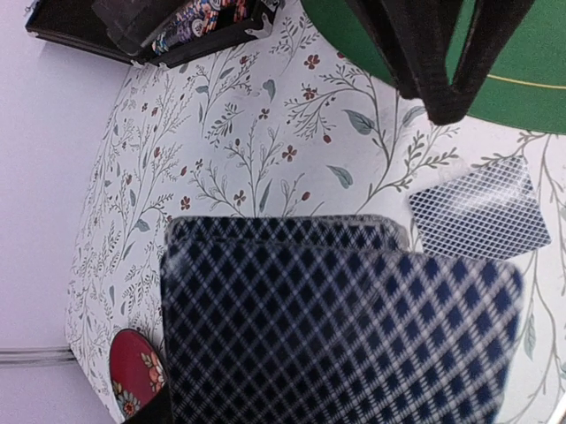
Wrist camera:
Input: Depth estimate for the surface at (x=531, y=234), please. A rough figure will do. Use a full sentence.
Output: From where the picture was taken, the surface at (x=531, y=234) is about 14 cm away.
Input: Depth estimate for the surface at (x=319, y=184), please. A rough figure will do. Use a full sentence.
Output: From where the picture was taken, the surface at (x=319, y=184) is about 23 cm away.
Input: Depth estimate for the surface at (x=247, y=60), please. A rough figure will do. Use a full sentence.
Output: From where the picture was taken, the surface at (x=247, y=60) is about 31 cm away.
Input: Depth estimate for the surface at (x=157, y=107), please. A rough figure will do. Use a full sentence.
Output: From where the picture was taken, the surface at (x=157, y=107) is about 40 cm away.
Input: Depth estimate for the surface at (x=356, y=42), please. A rough figure will do. Use a full sentence.
Output: From where the picture was taken, the surface at (x=356, y=42) is about 23 cm away.
Input: Depth estimate for the surface at (x=544, y=215), please. A rough figure will do. Use a full sentence.
Output: From where the picture was taken, the surface at (x=544, y=215) is about 14 cm away.
